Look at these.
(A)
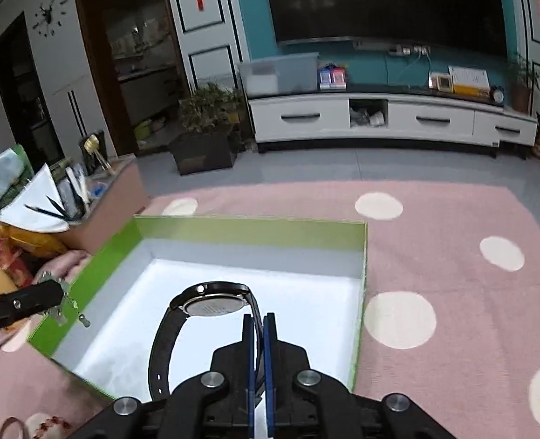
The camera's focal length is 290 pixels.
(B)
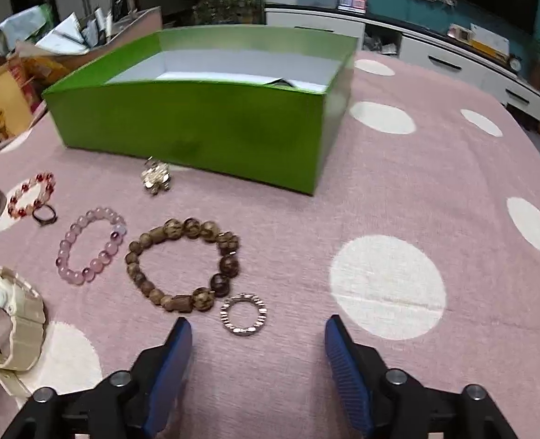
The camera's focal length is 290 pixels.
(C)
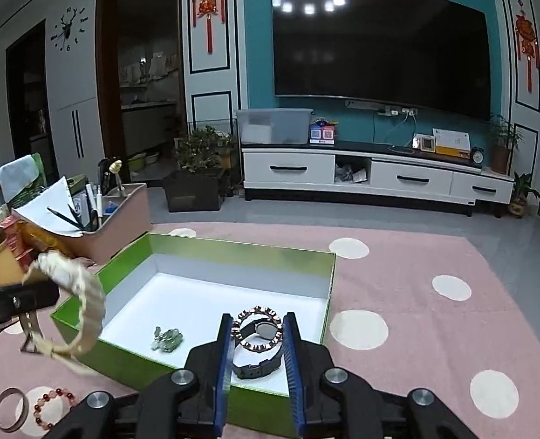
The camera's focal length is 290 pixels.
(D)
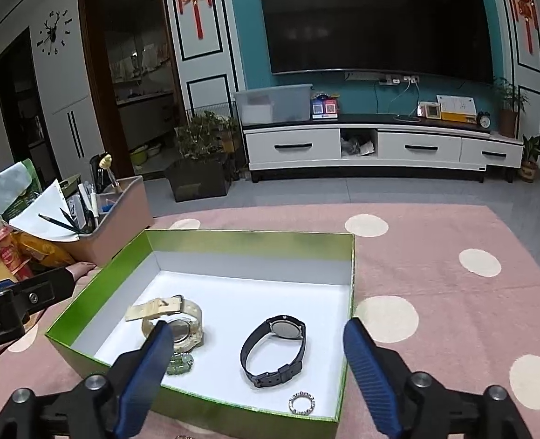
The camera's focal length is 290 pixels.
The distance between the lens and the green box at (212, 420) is 0.5 feet.
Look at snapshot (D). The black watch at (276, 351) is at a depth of 0.8 feet.
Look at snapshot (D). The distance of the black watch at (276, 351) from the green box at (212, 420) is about 0.3 feet.
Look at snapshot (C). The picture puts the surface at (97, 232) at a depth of 1.4 feet.
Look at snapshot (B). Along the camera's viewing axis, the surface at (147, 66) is 1.1 feet out.
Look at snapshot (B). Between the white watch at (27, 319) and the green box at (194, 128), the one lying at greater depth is the green box.
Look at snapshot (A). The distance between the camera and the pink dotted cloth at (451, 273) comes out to 0.9 feet.
